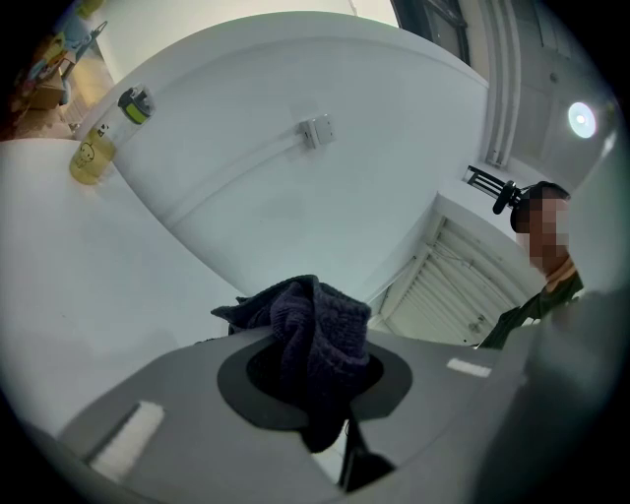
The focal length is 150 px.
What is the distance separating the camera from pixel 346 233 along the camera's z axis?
768 millimetres

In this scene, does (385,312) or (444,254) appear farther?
(385,312)

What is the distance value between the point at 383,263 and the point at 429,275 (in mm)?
1583

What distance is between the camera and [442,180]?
1045mm

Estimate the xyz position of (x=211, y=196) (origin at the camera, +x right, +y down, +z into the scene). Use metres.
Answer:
(-0.272, -0.148, 0.355)

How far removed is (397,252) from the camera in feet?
4.533

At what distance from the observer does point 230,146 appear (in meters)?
0.308

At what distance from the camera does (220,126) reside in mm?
265

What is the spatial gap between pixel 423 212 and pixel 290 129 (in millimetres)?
1390

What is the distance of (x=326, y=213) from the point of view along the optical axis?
0.616 meters

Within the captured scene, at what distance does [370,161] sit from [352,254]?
0.553 metres

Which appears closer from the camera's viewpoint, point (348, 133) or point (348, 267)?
point (348, 133)

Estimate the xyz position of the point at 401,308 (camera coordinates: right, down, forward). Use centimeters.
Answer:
(256.4, 165.3, 364.4)

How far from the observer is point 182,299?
0.813ft

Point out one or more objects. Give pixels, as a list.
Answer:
- cloth (315,339)

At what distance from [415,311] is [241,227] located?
4.133 metres

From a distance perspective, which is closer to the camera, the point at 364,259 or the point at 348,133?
the point at 348,133

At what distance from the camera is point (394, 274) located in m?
1.820
